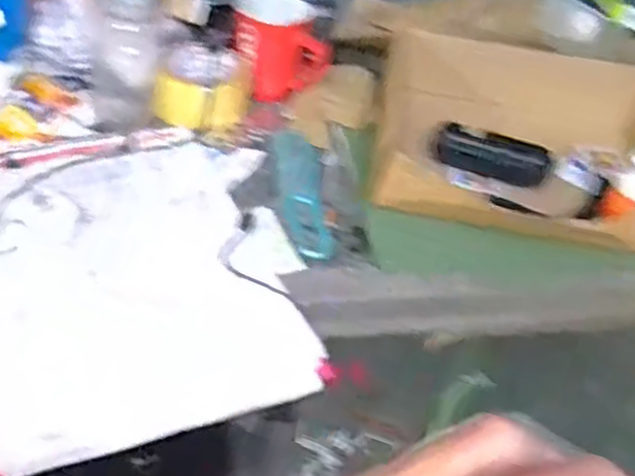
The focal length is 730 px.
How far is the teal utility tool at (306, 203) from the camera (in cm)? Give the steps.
Edges: (289, 130), (310, 259)
True size across the view ≈ 12.0 cm
Size in pixels = sqrt((310 - 289)^2 + (259 - 130)^2) = 131 px
Distance = focal length * true size / size in pixels = 730 * 12.0 / 131 = 66.9 cm
